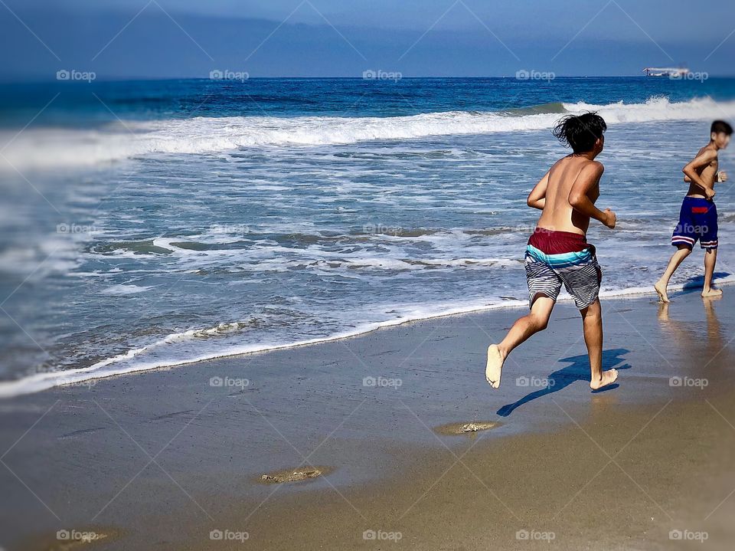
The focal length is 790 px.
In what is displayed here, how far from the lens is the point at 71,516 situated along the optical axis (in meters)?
3.37

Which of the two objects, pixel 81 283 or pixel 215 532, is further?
pixel 81 283

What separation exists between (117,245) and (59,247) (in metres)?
6.21

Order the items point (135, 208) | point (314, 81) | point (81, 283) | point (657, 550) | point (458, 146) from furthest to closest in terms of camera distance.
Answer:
point (314, 81)
point (458, 146)
point (135, 208)
point (81, 283)
point (657, 550)

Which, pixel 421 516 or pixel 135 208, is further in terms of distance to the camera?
pixel 135 208

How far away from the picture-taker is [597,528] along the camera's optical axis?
10.2ft

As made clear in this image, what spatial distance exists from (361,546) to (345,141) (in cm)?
2322

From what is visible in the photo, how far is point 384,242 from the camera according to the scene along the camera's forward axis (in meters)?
9.89

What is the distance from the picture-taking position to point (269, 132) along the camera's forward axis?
2512 centimetres

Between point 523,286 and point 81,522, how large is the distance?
17.1ft

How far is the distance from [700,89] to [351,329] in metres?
53.8

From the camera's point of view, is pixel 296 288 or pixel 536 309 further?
pixel 296 288

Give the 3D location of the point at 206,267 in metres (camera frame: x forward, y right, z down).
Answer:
(8.40, -1.71, -0.09)

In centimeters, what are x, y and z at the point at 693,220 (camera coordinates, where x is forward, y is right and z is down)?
(721, 296, -50)

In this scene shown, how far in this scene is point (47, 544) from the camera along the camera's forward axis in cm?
313

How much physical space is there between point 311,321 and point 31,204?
3727mm

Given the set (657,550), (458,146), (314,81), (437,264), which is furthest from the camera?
(314,81)

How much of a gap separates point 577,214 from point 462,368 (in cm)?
147

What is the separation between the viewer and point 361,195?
13.7 m

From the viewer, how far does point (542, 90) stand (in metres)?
55.2

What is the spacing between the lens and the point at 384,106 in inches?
1510

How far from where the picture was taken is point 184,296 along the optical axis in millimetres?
7254

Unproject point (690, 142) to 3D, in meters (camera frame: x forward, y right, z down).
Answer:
(23.50, 9.57, -3.95)
